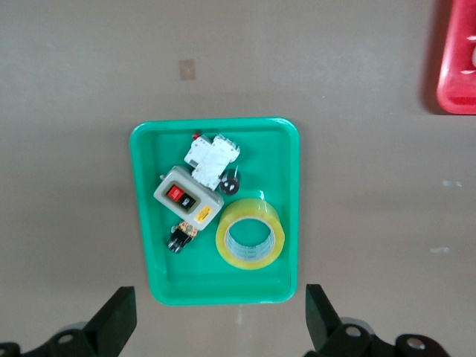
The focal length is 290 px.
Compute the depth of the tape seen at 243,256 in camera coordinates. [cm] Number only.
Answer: 48.3
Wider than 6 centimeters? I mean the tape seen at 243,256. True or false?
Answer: true
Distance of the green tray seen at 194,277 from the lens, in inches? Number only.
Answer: 21.3
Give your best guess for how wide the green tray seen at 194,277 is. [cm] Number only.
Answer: 26.1
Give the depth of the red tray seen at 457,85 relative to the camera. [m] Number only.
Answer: 0.437
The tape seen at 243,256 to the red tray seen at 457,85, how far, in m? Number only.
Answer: 0.428
